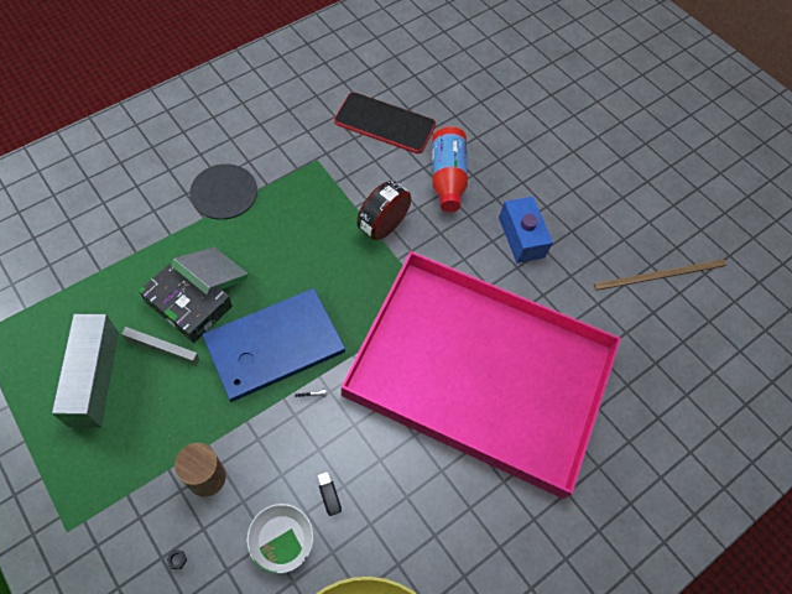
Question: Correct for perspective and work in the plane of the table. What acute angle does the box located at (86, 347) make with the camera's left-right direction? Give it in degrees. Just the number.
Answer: 88

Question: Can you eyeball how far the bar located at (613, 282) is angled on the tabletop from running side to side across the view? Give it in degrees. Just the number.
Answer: 14

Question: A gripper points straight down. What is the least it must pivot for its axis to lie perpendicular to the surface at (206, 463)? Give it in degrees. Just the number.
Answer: 0

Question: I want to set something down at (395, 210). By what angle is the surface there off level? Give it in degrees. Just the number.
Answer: 89

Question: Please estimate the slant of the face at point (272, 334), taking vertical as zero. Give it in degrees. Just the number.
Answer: 90

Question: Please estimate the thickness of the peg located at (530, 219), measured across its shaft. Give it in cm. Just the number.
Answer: 2.2

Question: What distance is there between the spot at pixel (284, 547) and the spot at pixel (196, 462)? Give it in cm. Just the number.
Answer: 14.4

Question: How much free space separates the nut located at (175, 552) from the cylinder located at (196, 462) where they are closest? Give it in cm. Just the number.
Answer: 6.4

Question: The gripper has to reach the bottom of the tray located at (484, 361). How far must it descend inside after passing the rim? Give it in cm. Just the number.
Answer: 3.1

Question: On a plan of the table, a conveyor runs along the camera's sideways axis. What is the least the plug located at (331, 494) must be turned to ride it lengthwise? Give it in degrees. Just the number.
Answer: 69

